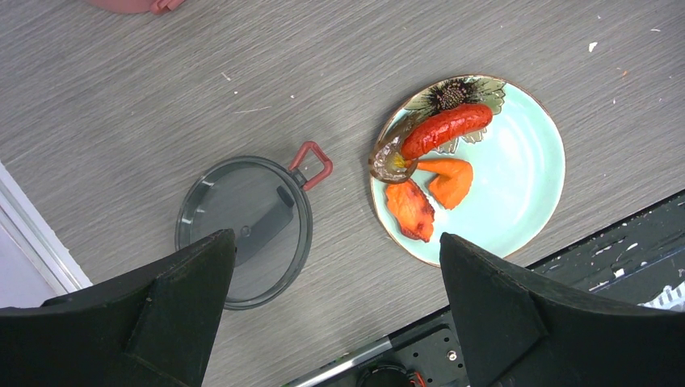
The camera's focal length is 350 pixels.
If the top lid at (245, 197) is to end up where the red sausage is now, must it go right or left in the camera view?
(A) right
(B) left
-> A
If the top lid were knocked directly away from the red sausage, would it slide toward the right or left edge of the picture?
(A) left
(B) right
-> A
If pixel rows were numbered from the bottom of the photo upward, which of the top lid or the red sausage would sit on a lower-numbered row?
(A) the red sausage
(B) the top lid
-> B
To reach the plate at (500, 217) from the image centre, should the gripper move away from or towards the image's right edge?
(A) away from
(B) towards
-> B
